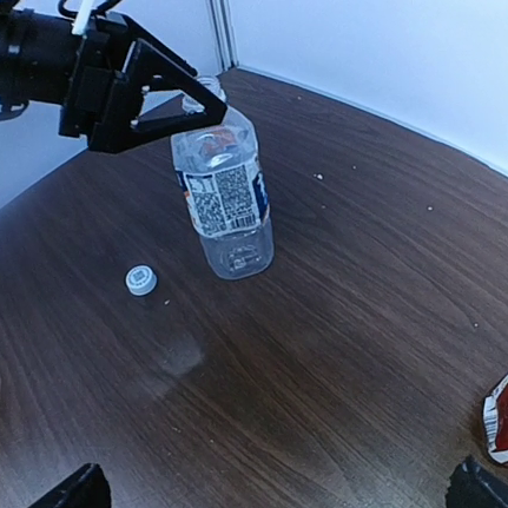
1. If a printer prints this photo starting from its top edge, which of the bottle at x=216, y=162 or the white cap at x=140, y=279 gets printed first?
The bottle.
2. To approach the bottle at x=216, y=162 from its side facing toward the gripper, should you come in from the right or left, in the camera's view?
Right.
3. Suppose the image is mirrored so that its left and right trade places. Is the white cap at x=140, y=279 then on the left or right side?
Right.
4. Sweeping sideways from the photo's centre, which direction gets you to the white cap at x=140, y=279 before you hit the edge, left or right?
Left.
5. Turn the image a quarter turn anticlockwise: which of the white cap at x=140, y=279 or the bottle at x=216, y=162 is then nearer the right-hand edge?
The white cap.
